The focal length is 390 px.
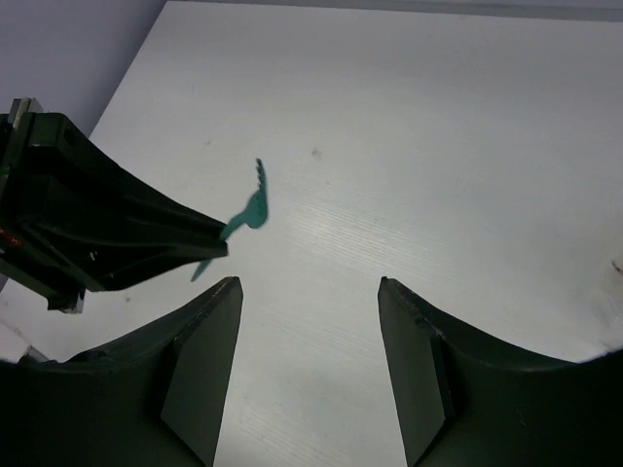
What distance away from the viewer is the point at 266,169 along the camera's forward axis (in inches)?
22.24

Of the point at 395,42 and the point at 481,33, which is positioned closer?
the point at 481,33

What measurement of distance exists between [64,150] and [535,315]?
421 mm

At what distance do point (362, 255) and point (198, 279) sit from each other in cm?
23.8

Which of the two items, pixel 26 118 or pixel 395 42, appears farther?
pixel 395 42

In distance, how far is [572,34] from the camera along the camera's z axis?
468 mm

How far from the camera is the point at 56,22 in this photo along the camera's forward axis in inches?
26.60

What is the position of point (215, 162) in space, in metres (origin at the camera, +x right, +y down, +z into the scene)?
(-0.146, -0.109, 0.603)

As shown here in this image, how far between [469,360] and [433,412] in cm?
2.2

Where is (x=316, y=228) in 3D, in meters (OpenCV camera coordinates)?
(0.011, -0.005, 0.505)

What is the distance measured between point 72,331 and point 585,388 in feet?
2.285

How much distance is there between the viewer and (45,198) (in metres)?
0.159

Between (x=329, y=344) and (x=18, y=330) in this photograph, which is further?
(x=18, y=330)

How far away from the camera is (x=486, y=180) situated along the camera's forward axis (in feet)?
1.468

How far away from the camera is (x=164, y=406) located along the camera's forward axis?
0.244 feet

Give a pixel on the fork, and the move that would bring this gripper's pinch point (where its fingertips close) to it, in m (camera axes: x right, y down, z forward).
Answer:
[255, 204], offset (-0.031, -0.037, 0.076)

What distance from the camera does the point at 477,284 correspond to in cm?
41.5

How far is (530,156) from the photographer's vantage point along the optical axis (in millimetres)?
439
